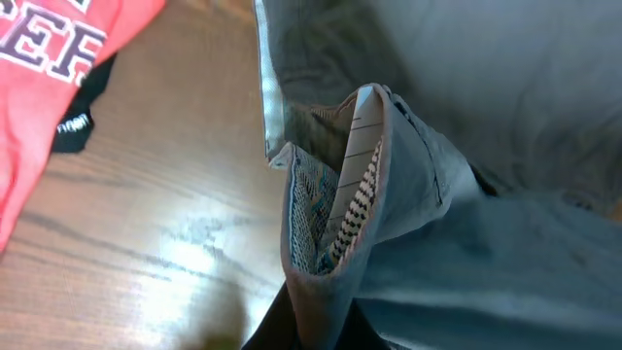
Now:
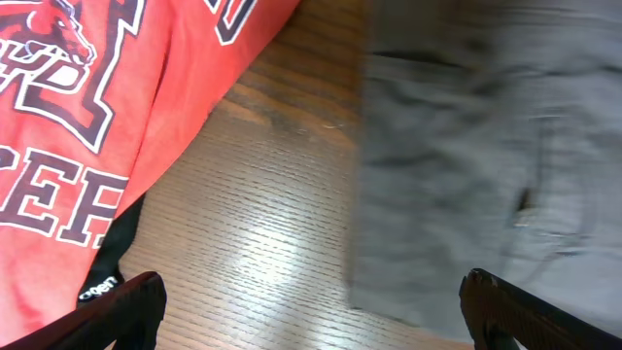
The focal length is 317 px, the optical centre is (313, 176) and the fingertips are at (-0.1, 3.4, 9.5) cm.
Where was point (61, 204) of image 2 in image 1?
[52, 47]
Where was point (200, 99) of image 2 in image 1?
out of view
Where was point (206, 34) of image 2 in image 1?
out of view
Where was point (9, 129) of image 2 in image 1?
out of view
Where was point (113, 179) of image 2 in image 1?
[95, 33]
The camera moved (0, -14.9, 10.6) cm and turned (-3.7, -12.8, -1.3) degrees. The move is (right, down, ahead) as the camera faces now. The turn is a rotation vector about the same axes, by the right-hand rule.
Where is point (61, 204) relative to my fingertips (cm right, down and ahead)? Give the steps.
Match in image 1: (52, 47)
Lens distortion: small
Without the rotation = (52, 47) rotated by (3.7, 12.8, 1.3) degrees = (152, 38)
Parallax in y = 38 - 204 = -166 px
Pixels from centre = 38 - 176 = -138 px
Depth = (focal length × move down - pixels from centre × move ahead) / parallax = (317 × (-14.9) - (-138) × 10.6) / (-166) = (-4723.3 - (-1462.8)) / (-166) = -3260.5 / (-166) = 19.6 cm
Right of the camera ≈ -15.8 cm
Down from the camera ≈ 1.8 cm
From the fingertips = (right, down, depth) - fingertips = (-15.8, 1.8, 19.6) - (-0.1, 3.4, 9.5) = (-15.7, -1.6, 10.1) cm
Is that point where the fingertips would close? no
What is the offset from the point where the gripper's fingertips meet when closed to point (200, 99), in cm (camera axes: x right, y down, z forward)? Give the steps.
Match in image 1: out of view, so can't triangulate
Estimated depth ≈ 19.2 cm
Right of the camera = (x - centre x) × depth / focal length = (200 - 313) × 19.2 / 317 = -6.8 cm
Down from the camera = (y - centre y) × depth / focal length = (99 - 176) × 19.2 / 317 = -4.7 cm
From the fingertips = (right, down, depth) - fingertips = (-6.8, -4.7, 19.2) - (-0.1, 3.4, 9.5) = (-6.7, -8.1, 9.7) cm
Is that point where the fingertips would close? no
